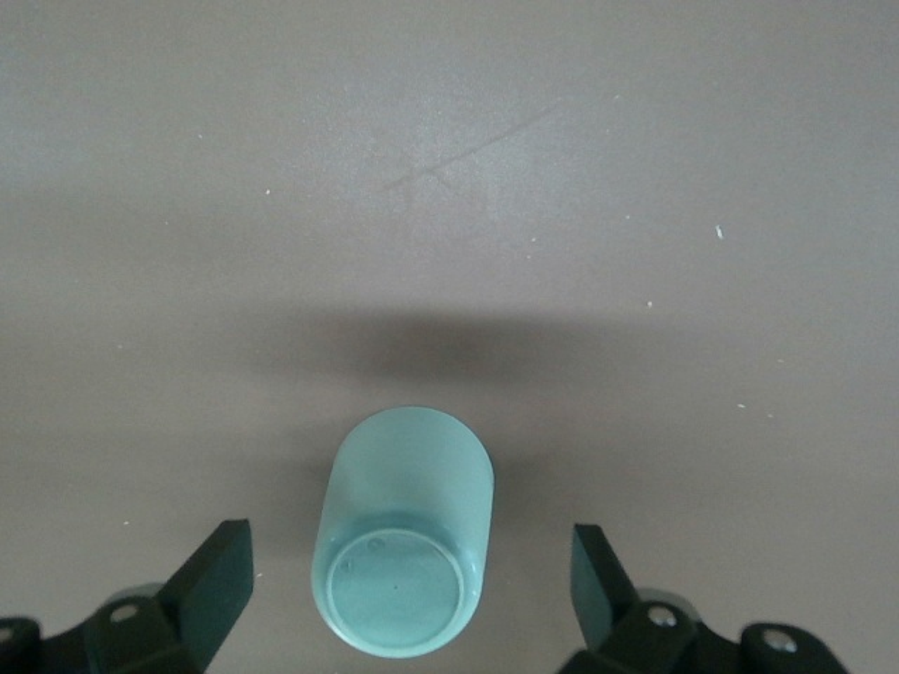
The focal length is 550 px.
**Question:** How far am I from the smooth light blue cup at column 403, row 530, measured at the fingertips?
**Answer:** Around 0.8 cm, I'd say.

